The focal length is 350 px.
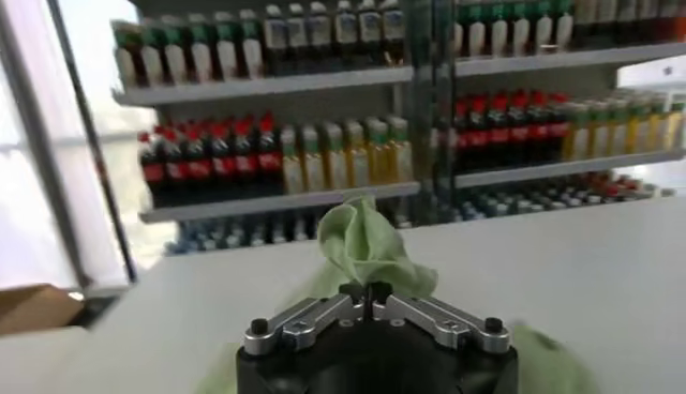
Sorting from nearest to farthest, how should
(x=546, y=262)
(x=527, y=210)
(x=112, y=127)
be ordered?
(x=546, y=262)
(x=527, y=210)
(x=112, y=127)

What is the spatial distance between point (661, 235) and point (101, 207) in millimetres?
2094

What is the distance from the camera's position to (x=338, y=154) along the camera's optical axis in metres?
1.118

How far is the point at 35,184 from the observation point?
5.518 ft

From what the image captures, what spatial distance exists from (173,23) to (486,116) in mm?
1009

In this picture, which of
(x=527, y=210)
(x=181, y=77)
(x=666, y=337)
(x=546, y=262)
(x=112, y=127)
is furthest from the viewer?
(x=112, y=127)

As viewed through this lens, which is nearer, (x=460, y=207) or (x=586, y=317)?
(x=586, y=317)

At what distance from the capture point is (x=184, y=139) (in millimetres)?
1083

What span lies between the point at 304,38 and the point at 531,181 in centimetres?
105.0

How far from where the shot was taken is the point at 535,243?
54.9 cm

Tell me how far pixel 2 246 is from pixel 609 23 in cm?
276.0

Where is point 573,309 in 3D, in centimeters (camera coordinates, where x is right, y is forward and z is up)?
(26.4, 40.1, -12.8)

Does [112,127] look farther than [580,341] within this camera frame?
Yes

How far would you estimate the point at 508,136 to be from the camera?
117.9 centimetres

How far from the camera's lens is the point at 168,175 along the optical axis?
1.084 m

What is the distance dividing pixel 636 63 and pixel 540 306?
1.665 m

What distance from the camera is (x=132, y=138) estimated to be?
161.7 centimetres

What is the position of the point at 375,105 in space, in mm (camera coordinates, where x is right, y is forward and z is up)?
(126, 1418, 375)

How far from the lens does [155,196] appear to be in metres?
1.105

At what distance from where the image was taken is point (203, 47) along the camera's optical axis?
3.353 ft

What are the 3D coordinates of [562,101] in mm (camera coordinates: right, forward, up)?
(734, 1175, 328)

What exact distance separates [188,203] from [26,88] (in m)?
1.151
